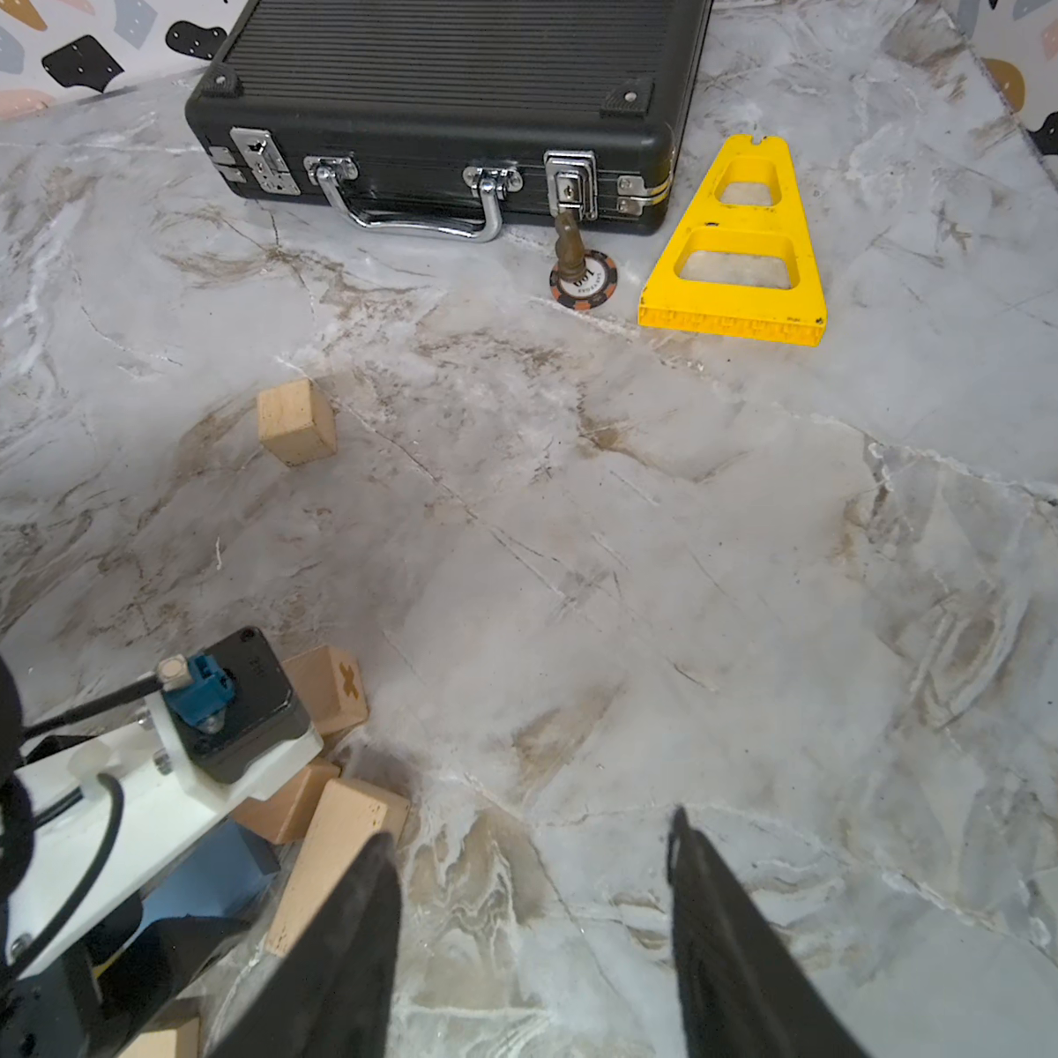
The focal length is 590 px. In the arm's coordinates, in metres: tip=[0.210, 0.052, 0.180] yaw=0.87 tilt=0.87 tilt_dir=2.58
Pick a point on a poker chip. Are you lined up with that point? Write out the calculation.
Poker chip: pixel (584, 274)
Where the gripper would land if lowered vertically: (602, 818)
Error right in the image ≈ -0.002 m
Error up in the image ≈ 0.269 m
Image right, in the arm's axes = (cos(yaw), sin(yaw)) = (cos(0.87), sin(0.87)) = (0.645, 0.764)
Image up, in the arm's axes = (-sin(yaw), cos(yaw)) = (-0.764, 0.645)
Move = error right × image right + error up × image up = -0.002 × (0.645, 0.764) + 0.269 × (-0.764, 0.645) = (-0.207, 0.172) m
Target = tip + move = (0.210, 0.052) + (-0.207, 0.172) = (0.003, 0.224) m
Distance to move = √((-0.207)² + 0.172²) = 0.269 m
Lined up (within 0.02 m)? 0.269 ≥ 0.02, so no
